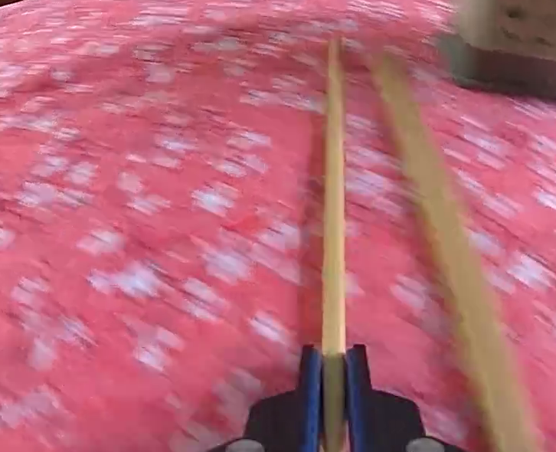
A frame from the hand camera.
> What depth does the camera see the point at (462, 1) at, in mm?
Its depth is about 198 millimetres.
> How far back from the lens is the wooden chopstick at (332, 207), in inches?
6.1 inches.
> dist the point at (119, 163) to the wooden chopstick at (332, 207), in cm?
Just about 8.5 centimetres.
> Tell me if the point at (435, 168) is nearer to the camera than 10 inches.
yes
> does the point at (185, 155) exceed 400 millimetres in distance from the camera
no
